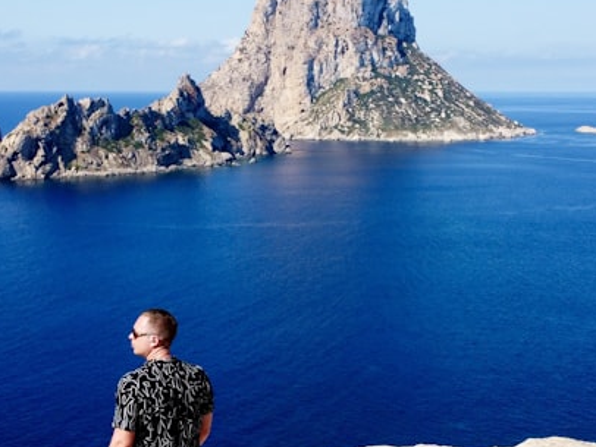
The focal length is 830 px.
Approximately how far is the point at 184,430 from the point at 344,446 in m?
40.6

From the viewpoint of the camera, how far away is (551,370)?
58.1 meters

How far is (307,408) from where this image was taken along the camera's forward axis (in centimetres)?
5283

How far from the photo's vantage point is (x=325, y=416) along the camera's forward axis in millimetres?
51445

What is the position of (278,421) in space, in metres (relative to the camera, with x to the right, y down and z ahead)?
(-1.15, 12.11, 50.71)

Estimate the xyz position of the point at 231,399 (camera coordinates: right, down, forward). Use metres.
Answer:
(-4.26, 11.48, 54.14)

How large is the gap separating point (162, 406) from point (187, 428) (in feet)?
1.12

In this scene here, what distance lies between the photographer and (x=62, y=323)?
233 feet

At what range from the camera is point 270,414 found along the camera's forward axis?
170ft

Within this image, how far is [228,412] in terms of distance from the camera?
52.1 meters

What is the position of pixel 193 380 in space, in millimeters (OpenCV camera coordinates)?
(-1008, 1534, 8116)

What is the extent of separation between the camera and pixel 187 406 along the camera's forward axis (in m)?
8.08

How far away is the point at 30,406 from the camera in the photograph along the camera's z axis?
52.4 metres

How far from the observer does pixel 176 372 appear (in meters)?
8.07
